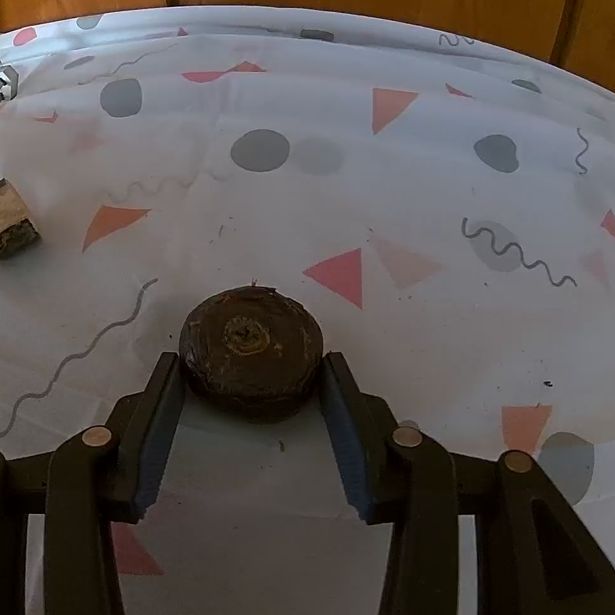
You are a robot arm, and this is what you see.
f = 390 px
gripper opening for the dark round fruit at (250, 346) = 41 mm
